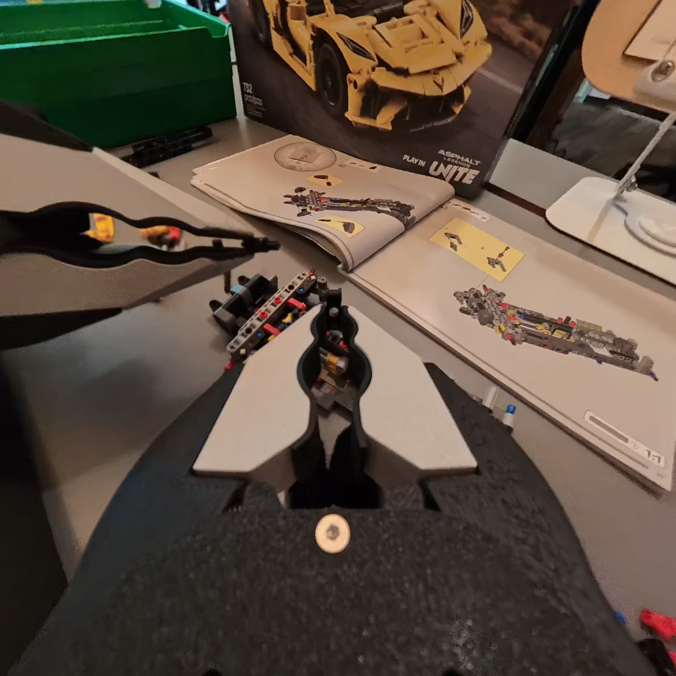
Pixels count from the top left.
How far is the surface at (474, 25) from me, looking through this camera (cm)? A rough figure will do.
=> 25
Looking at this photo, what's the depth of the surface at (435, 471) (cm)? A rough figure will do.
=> 6
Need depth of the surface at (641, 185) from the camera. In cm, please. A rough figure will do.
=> 159
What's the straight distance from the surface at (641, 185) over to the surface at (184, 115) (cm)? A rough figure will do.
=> 233
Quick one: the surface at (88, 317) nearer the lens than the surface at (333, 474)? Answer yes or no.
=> yes
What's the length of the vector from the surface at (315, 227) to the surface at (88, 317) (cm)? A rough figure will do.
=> 19
